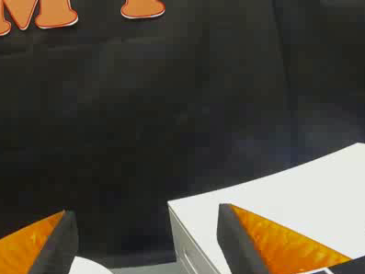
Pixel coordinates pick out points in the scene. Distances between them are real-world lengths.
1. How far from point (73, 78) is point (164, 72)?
about 371 mm
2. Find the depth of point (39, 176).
about 1200 mm
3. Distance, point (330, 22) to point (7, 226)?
about 1853 mm
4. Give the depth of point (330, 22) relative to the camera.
about 1030 mm
